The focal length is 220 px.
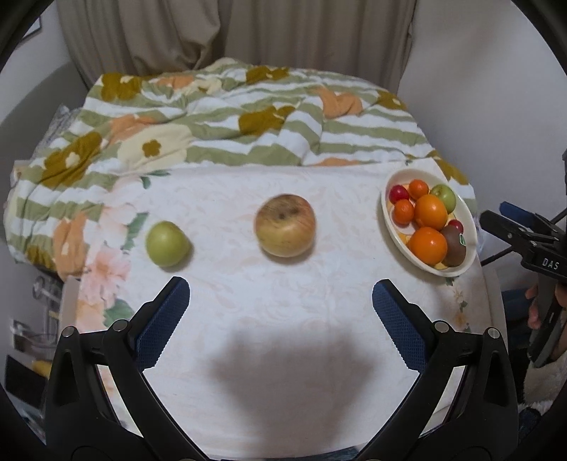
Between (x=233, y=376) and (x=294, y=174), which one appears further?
(x=294, y=174)

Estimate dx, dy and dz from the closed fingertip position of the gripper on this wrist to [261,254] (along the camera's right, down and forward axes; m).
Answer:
(-0.025, 0.011, 0.137)

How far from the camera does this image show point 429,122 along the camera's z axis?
2.840 feet

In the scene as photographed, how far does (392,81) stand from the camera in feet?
3.443

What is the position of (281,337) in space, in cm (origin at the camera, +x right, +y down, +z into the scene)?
(-0.1, 13.2, 21.5)

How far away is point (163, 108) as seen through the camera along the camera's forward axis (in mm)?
706

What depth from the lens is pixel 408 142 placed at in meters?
0.709

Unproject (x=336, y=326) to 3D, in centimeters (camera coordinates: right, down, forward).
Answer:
(6.3, 12.5, 22.3)

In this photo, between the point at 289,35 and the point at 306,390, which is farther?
the point at 289,35

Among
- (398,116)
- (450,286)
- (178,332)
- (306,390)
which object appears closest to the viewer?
(306,390)

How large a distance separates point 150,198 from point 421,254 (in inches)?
15.79

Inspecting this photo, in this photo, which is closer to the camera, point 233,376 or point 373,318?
point 233,376

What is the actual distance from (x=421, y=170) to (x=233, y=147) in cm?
51.9

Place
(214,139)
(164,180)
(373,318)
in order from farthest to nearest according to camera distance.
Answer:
1. (214,139)
2. (164,180)
3. (373,318)

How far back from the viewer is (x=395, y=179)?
318 mm

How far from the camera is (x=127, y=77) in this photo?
2.192 feet

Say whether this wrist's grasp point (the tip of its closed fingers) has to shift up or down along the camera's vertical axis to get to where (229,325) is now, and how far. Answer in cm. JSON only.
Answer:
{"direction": "down", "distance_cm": 8.6}

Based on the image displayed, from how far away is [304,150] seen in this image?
23.39 inches

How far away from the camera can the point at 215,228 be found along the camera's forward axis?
0.283m

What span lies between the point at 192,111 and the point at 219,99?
117mm

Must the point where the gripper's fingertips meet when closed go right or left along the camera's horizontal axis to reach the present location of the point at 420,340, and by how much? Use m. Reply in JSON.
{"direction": "right", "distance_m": 0.051}

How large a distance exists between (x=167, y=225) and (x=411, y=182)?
1.198 feet

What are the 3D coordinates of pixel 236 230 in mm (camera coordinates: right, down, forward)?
(-60, 17, 283)

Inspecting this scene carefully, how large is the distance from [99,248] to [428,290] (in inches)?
19.43

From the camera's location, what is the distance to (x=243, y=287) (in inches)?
9.60

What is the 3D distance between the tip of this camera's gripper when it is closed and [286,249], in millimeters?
98

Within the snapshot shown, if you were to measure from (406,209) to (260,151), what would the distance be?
384 mm
